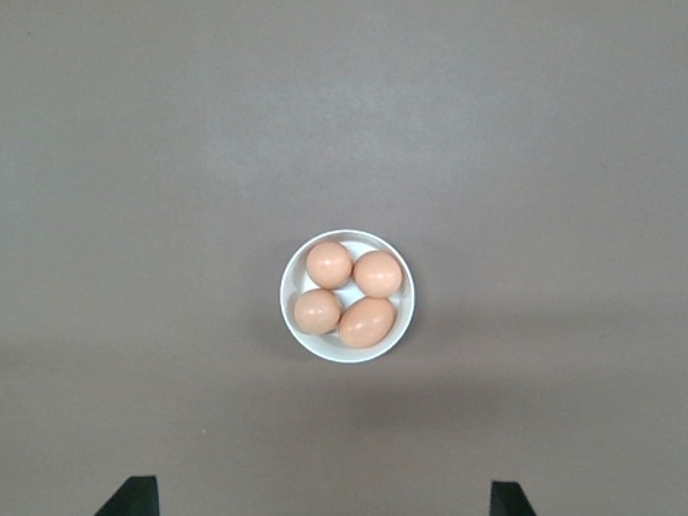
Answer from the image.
Input: Depth estimate for the egg bowl seen at (290, 293), please.
Output: 51.6 cm
Input: How far does the camera sit from the surface at (309, 346)?
Output: 50.9 cm
Input: The surface at (529, 392) is how far from the camera?
Output: 53.3 cm
Input: What distance separates the surface at (83, 493) from the camera?
Output: 59.0 cm
Input: Camera-to-surface at (628, 436) range?
Output: 52.6 cm
Input: Which one is more in the foreground, the surface at (159, 491) or the surface at (382, 251)?
Output: The surface at (382, 251)
Input: How far does the camera sit from the surface at (612, 419)?
Output: 52.6 cm
Input: dist the surface at (309, 346) to the egg bowl seen at (290, 293)?
Output: 5.1 cm
